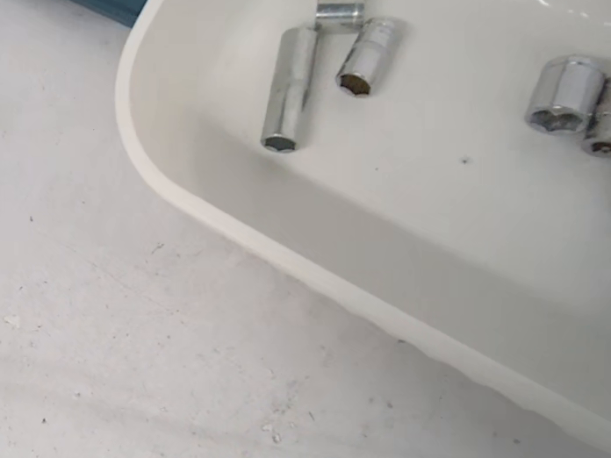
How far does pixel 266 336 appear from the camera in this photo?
257 millimetres

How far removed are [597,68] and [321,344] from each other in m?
0.141

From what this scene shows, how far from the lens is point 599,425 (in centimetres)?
19.1

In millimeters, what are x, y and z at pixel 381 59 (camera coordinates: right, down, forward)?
(27, -65, 281)

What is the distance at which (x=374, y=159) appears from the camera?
0.279 metres

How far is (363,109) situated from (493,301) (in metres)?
0.090

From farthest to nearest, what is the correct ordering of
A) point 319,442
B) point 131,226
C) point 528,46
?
point 528,46 > point 131,226 > point 319,442

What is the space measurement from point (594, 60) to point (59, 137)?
0.225 metres

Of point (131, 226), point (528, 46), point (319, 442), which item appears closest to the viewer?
point (319, 442)

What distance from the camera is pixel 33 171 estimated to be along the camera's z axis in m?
0.275

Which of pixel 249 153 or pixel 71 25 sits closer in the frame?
pixel 249 153

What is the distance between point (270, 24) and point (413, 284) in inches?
5.13

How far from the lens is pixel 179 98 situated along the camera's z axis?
0.271m

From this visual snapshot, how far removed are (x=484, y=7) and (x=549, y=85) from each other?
44 millimetres

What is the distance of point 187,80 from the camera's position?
271mm

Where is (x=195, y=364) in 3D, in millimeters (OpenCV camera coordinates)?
(-46, 54, 252)

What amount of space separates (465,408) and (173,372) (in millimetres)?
112

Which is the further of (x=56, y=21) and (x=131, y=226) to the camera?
(x=56, y=21)

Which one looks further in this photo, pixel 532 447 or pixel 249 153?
pixel 249 153

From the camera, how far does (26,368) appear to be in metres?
0.247

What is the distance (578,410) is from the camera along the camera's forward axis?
0.626 ft

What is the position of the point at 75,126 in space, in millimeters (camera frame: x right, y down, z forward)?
(-113, -49, 283)

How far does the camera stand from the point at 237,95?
28.8 centimetres
